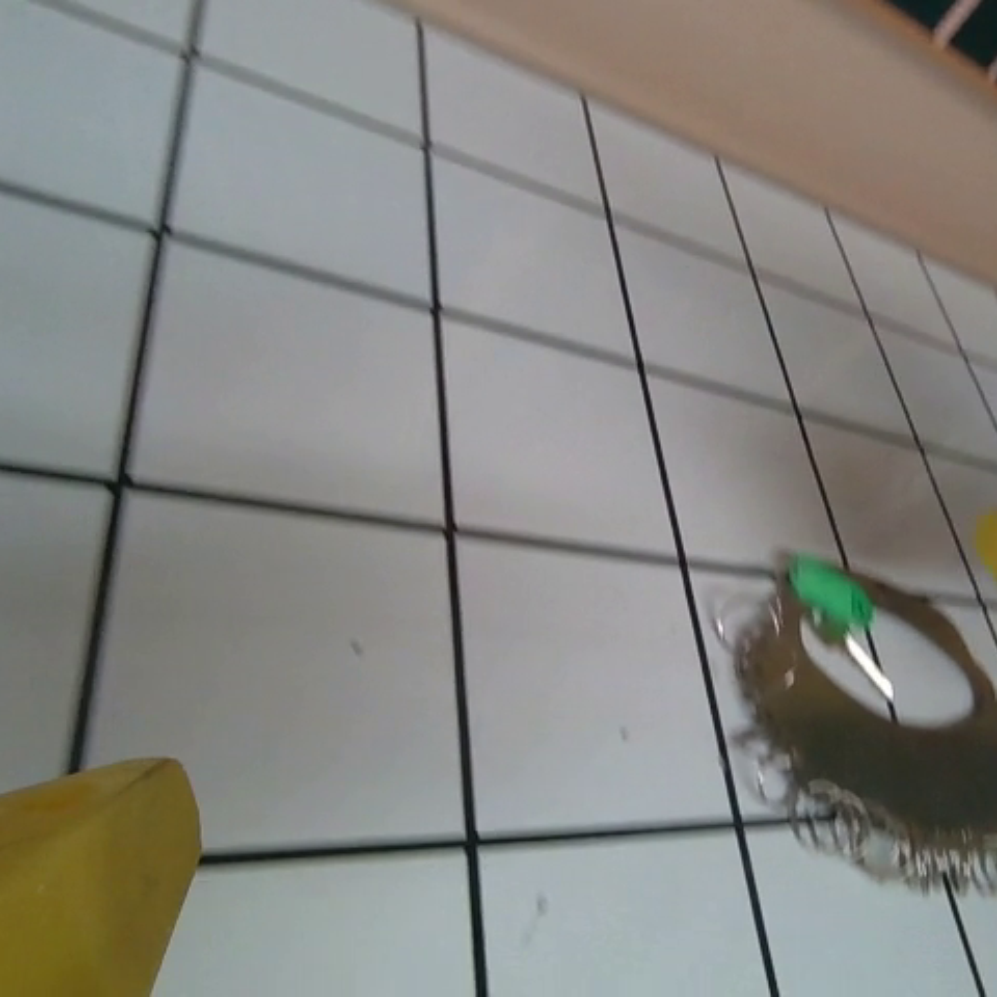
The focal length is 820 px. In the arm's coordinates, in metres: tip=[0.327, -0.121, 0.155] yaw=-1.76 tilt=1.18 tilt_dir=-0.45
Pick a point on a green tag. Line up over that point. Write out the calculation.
Green tag: pixel (823, 586)
Spot straight below the gripper: (276, 957)
Offset right in the image ≈ 0.200 m
Offset up in the image ≈ 0.158 m
Image right, in the arm's axes = (cos(yaw), sin(yaw)) = (cos(-1.76), sin(-1.76)) = (-0.188, -0.982)
Image up, in the arm's axes = (-sin(yaw), cos(yaw)) = (0.982, -0.188)
Move = offset right · image right + offset up · image up = 0.200 · (-0.188, -0.982) + 0.158 · (0.982, -0.188) = (0.118, -0.226) m
New position = tip + move = (0.327, -0.121) + (0.118, -0.226) = (0.445, -0.347) m
Distance to move = √(0.118² + (-0.226)²) = 0.255 m
Lined up before moving (within 0.02 m)? 0.255 ≥ 0.02, so no
